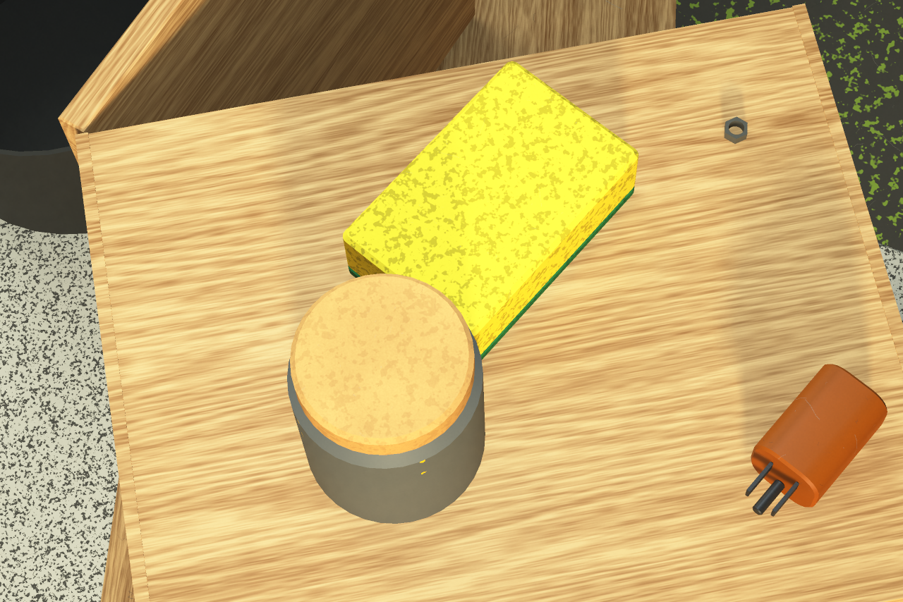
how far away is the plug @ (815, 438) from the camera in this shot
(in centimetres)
Somewhere near 77.0 cm.
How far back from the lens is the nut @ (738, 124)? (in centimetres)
About 85.9 cm.
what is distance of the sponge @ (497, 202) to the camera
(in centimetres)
Roughly 81.0 cm.
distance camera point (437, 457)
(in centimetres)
The camera is 72.9 cm from point (437, 457).
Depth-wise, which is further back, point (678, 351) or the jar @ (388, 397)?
That would be point (678, 351).
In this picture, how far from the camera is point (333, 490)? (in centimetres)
Maybe 77.4 cm.
